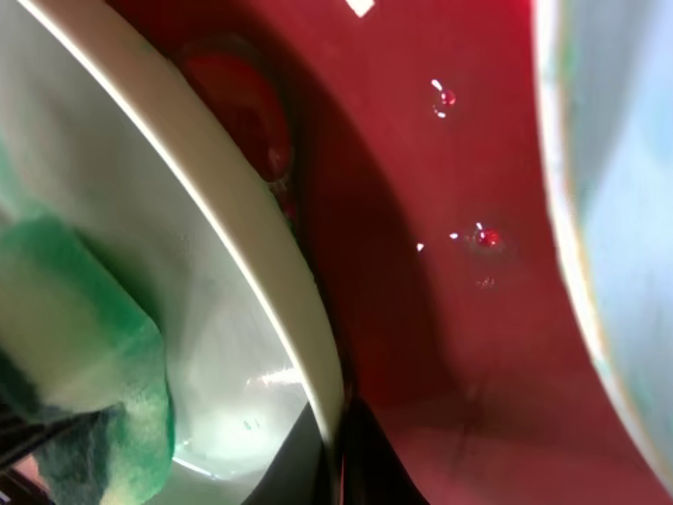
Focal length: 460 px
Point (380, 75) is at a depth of 6 cm.
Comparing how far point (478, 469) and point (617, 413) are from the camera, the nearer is point (617, 413).
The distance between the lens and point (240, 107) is 7 cm.
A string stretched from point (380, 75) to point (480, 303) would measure 4 cm.
